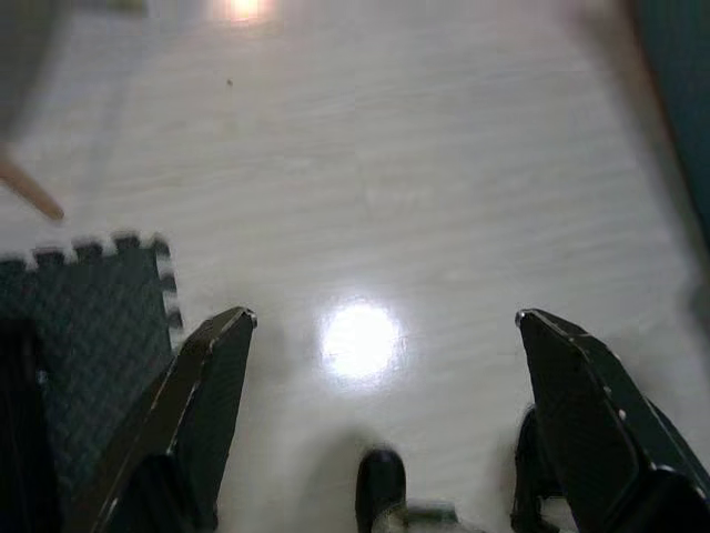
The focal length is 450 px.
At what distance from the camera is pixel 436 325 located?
26.71 inches

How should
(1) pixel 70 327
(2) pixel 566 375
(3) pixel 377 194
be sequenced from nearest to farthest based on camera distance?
(2) pixel 566 375 → (1) pixel 70 327 → (3) pixel 377 194

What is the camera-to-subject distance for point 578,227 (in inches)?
31.26

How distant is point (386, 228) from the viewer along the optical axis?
70.6 cm

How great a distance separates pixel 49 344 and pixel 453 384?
55.9 centimetres

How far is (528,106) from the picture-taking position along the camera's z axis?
81.0 centimetres

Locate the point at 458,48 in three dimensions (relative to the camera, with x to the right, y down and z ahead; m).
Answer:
(0.182, -0.386, 0.812)

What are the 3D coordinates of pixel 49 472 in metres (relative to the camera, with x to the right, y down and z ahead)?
(-0.388, 0.263, 0.570)

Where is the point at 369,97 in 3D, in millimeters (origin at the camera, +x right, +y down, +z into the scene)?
(22, -286, 779)

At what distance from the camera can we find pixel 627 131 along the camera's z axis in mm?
821

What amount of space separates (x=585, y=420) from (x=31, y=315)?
2.355ft

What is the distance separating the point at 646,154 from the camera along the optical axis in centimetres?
82.2

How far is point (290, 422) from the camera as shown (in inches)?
24.90

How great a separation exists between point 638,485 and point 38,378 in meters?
0.706

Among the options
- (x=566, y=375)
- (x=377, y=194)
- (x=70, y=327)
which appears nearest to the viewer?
(x=566, y=375)

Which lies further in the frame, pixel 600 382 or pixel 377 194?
pixel 377 194

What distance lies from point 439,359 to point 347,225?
242 mm

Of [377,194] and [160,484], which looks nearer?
[160,484]

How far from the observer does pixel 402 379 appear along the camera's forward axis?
0.655 meters

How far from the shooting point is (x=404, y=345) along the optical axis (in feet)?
2.184

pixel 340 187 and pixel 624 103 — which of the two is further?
pixel 624 103

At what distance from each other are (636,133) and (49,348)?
100.8cm

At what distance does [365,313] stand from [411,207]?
0.188m
